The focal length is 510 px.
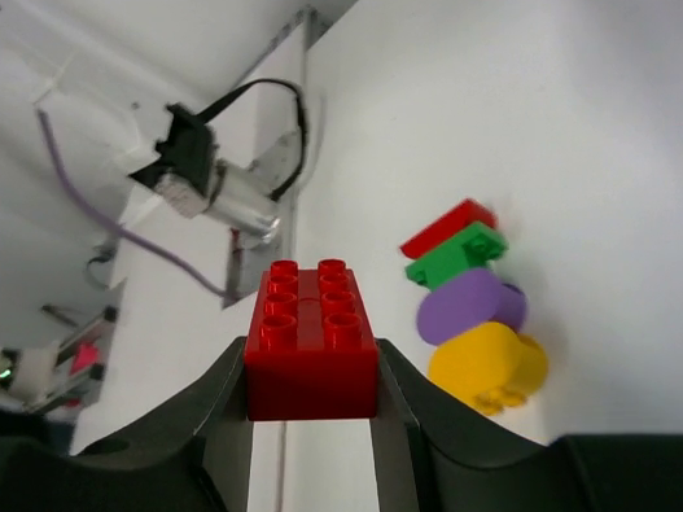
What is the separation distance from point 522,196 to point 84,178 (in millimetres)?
1070

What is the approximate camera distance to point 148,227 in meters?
0.942

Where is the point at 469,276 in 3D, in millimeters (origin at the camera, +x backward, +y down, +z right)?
(-316, 13, 78)

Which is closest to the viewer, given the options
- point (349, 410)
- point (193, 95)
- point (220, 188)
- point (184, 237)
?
point (349, 410)

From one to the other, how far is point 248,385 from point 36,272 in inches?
66.29

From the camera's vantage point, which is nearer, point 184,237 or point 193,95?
point 184,237

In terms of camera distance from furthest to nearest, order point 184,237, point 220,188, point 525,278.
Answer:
point 184,237 > point 220,188 > point 525,278

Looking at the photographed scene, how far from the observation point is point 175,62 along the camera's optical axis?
2.792 ft

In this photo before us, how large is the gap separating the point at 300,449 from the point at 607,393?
25.0 centimetres

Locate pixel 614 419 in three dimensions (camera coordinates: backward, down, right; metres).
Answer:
(-0.254, 0.082, 0.136)

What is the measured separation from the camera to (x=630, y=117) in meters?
0.309

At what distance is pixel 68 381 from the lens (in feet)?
3.060

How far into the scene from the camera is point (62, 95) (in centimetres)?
41.0

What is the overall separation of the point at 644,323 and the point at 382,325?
18.6cm

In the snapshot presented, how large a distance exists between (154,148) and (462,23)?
29.7cm

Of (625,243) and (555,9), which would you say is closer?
(625,243)

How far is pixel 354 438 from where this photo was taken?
1.242ft

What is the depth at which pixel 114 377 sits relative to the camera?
31.54 inches

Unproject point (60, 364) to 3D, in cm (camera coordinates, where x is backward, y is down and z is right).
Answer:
(-105.4, 23.3, -60.3)

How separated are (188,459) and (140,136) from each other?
1.455ft

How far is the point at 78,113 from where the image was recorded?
426 millimetres

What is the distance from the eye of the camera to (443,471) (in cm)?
6.2

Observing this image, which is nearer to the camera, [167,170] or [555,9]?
[555,9]
